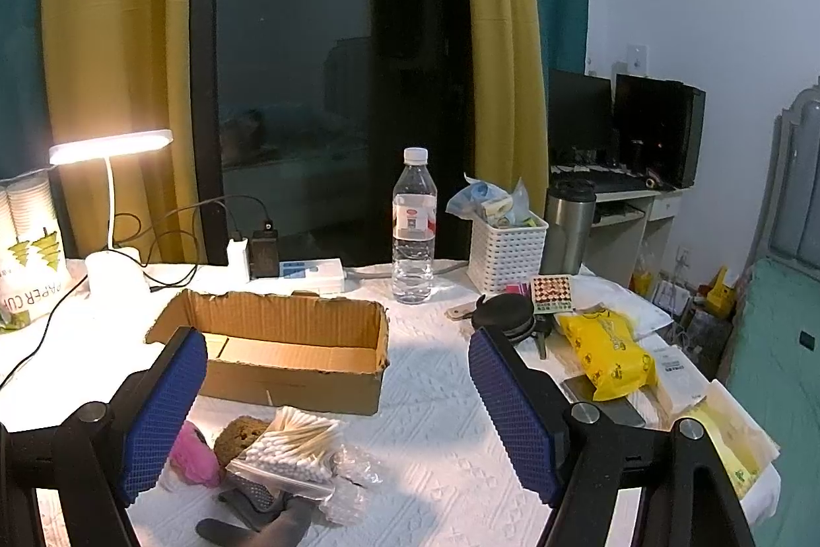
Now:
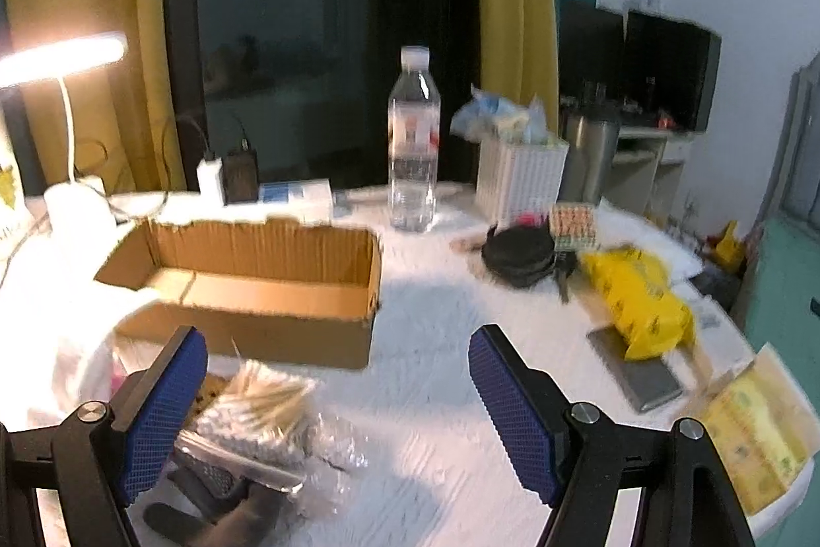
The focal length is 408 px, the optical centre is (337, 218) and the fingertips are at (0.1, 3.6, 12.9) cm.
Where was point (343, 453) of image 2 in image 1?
[361, 473]
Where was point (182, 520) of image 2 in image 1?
[231, 531]
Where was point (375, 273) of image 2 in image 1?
[382, 338]
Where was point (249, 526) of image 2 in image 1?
[288, 531]
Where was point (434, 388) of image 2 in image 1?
[431, 429]
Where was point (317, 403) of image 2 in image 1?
[340, 437]
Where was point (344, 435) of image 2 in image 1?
[362, 460]
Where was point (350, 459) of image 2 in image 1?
[367, 477]
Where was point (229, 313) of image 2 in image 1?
[260, 367]
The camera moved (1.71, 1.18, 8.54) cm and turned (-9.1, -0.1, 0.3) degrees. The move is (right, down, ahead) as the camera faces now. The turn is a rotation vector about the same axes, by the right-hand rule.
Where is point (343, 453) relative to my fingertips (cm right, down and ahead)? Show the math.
Match in image 1: (361, 473)
Lens distortion: too large to triangulate
Estimated depth ≈ 21.8 cm
Right of the camera ≈ 0.4 cm
Down from the camera ≈ 14.3 cm
Offset = (right, down, depth) - fingertips = (0.4, 14.3, 21.8) - (0.1, 3.6, 12.9) = (0.3, 10.7, 8.9) cm
Between the fingers? no
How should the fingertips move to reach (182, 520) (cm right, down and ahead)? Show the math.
Match in image 1: (231, 531)
Lens distortion: too large to triangulate
Estimated depth ≈ 19.4 cm
Right of the camera ≈ -9.9 cm
Down from the camera ≈ 19.4 cm
Offset = (right, down, depth) - fingertips = (-9.9, 19.4, 19.4) - (0.1, 3.6, 12.9) = (-10.0, 15.8, 6.5) cm
Between the fingers? no
